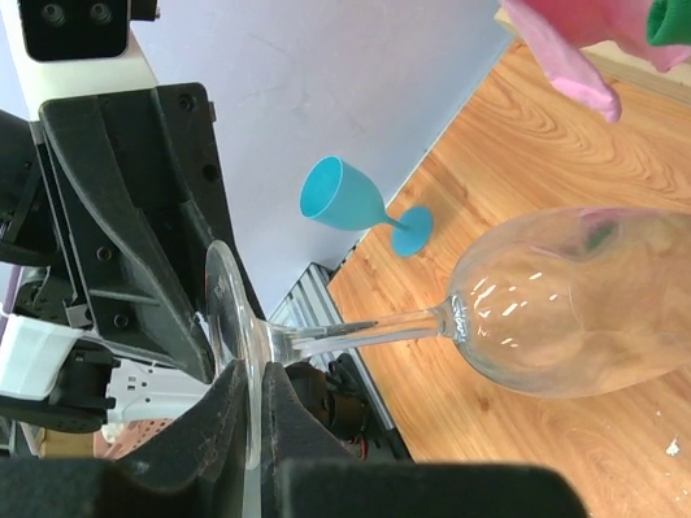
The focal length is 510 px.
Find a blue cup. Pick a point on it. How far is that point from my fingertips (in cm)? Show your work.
Where the fingertips would meet: pixel (256, 374), depth ~ 14.9 cm
Blue cup: pixel (340, 197), depth ~ 60.7 cm
Forward = object depth - fingertip depth = 60.7 - 14.9 = 45.8 cm
Right of the fingertips ~ 8.2 cm
Down from the fingertips ~ -15.2 cm
Total distance = sqrt(forward**2 + right**2 + down**2) = sqrt(45.8**2 + 8.2**2 + (-15.2)**2) = 48.9 cm
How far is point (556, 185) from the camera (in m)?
0.545
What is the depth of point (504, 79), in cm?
64.5
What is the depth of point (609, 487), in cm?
42.7
